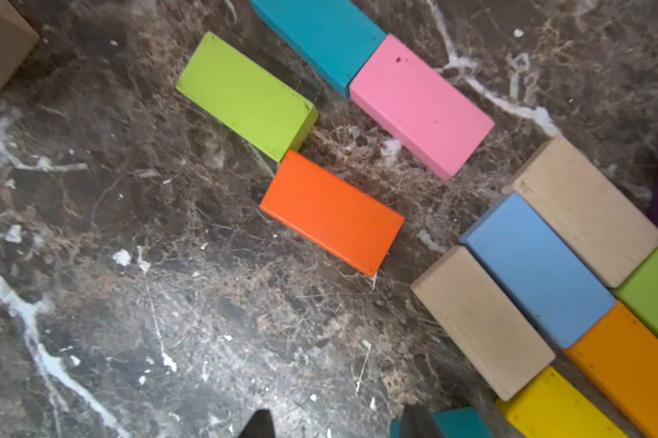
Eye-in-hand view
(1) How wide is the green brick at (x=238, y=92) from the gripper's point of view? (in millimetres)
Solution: 30mm.
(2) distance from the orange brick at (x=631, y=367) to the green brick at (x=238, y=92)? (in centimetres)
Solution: 20.5cm.
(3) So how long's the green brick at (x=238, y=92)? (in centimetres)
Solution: 6.4cm.
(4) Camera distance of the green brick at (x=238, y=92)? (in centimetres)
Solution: 15.3cm.
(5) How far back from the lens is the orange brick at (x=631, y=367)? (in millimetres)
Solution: 138mm.
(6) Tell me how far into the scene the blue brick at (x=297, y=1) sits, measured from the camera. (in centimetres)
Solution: 15.1cm.
